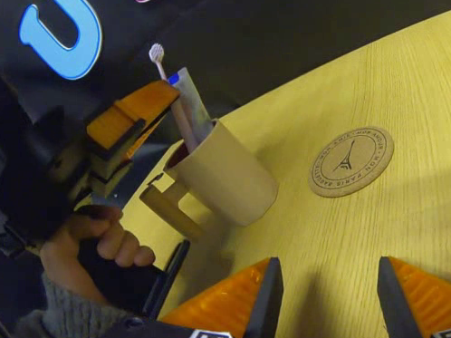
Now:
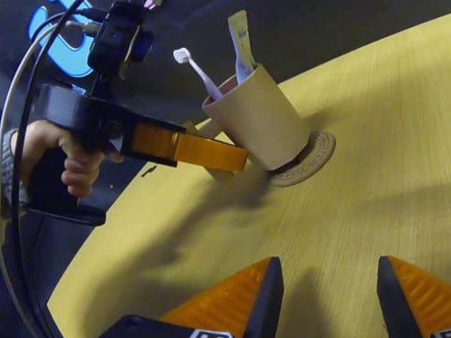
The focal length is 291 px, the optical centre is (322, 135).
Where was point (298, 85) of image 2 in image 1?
[325, 74]
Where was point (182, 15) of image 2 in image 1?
[188, 3]
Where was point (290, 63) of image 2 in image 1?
[315, 52]
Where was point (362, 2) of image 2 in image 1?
out of view
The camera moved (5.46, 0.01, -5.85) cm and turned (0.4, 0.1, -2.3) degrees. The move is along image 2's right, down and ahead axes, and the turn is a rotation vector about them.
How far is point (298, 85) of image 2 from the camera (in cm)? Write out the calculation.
In image 1: (325, 74)
Lens distortion: too large to triangulate
Depth by eye: about 56.0 cm
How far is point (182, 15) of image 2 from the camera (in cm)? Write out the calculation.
In image 1: (188, 3)
Lens distortion: too large to triangulate
Depth by eye: about 49.8 cm
